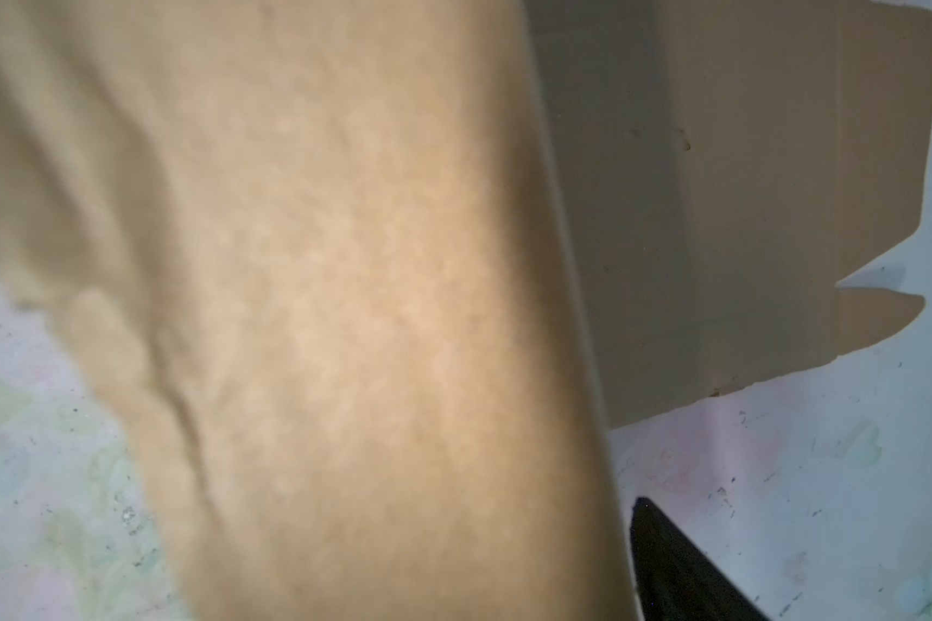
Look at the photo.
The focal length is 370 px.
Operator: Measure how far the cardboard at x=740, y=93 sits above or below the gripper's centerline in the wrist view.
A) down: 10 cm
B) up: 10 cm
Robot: B) up: 10 cm
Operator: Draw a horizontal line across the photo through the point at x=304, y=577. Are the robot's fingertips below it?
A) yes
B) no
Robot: B) no
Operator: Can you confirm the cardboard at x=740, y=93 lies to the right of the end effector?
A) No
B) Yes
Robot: B) Yes
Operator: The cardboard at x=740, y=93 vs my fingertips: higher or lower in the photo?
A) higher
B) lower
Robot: A) higher
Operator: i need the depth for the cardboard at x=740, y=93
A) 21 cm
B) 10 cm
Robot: A) 21 cm
